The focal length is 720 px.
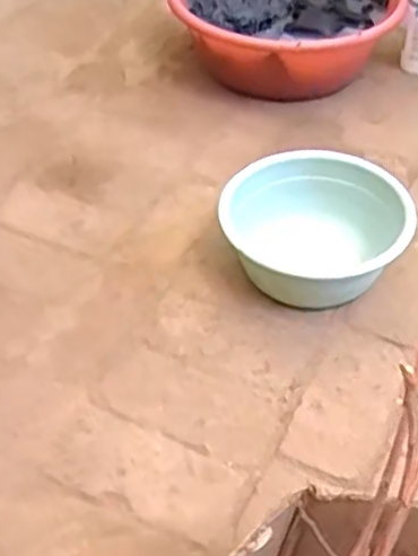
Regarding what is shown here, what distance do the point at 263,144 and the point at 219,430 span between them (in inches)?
23.19

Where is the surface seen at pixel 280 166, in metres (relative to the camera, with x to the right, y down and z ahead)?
(0.105, -0.163, 1.074)

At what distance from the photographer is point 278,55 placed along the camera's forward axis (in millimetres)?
1299

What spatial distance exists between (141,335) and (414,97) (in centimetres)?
73.3

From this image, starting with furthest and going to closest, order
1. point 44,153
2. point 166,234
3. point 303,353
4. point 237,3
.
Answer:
point 237,3
point 44,153
point 166,234
point 303,353

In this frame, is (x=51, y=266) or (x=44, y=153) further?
(x=44, y=153)

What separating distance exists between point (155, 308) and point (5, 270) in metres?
0.244

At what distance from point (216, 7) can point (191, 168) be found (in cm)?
35.4

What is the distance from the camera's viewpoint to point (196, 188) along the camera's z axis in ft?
3.971

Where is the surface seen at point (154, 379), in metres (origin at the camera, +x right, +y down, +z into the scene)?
(-0.073, 0.135, 0.953)

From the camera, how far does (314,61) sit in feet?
4.329

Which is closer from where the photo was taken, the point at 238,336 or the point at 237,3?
the point at 238,336

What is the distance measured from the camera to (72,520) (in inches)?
31.85

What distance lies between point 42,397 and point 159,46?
91.8cm

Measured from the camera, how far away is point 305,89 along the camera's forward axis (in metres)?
1.371

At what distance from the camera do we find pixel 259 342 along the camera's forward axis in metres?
0.998

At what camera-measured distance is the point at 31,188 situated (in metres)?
1.263

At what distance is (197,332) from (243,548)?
48.3cm

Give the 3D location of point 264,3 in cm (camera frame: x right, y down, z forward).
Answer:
(10.8, -52.5, 143.7)

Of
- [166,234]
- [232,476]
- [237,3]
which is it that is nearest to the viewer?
[232,476]

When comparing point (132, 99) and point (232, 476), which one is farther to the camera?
point (132, 99)

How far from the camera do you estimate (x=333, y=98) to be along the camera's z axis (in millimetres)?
1370

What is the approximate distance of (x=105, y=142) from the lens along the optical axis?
1231 millimetres
